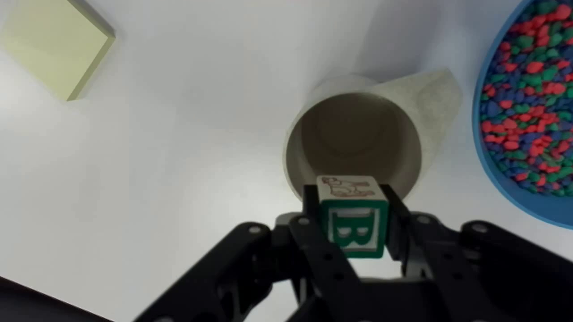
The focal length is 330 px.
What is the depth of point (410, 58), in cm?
25.1
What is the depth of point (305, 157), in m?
0.226
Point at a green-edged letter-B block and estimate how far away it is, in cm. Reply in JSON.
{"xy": [355, 229], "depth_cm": 15.0}
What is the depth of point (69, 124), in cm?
31.6
